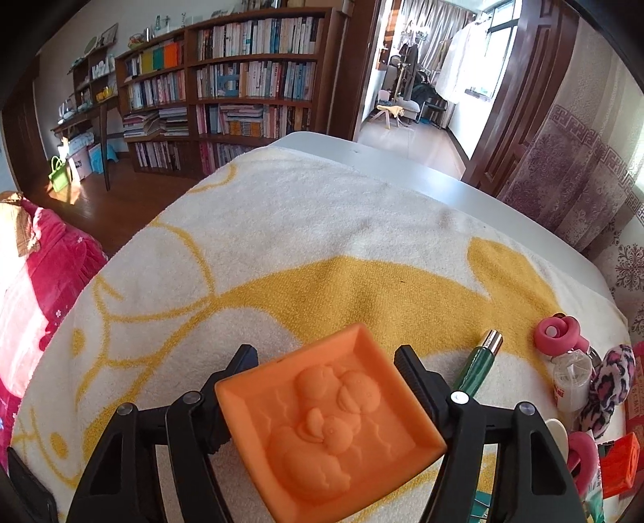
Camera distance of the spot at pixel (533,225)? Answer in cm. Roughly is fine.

Looks like 33 cm.

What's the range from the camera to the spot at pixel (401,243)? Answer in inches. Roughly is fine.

It's 8 in away.

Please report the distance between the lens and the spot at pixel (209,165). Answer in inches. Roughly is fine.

Approximately 53 in.

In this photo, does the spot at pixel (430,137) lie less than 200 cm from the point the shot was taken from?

no

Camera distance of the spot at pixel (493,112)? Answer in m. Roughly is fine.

0.88 m, roughly.

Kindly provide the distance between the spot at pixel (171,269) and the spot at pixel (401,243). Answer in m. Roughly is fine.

I'd say 0.19 m.

